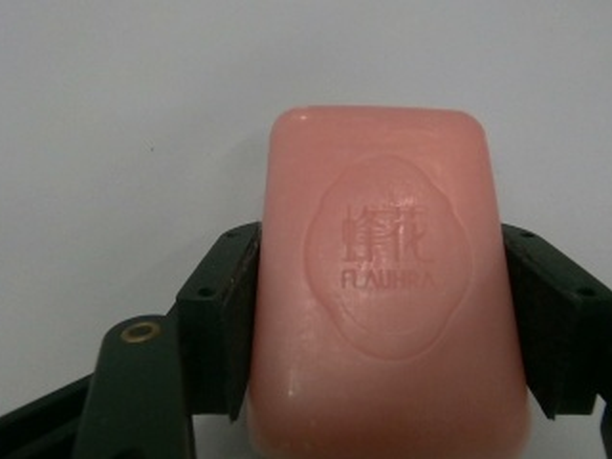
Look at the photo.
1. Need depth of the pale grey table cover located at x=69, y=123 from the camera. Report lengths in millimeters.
133 mm
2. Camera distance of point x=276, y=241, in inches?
3.3 in
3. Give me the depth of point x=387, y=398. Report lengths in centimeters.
7.1 cm
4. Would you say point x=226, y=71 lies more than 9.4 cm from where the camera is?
Yes
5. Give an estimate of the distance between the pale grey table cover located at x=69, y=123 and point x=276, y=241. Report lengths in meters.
0.091 m
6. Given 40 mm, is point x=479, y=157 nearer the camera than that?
No
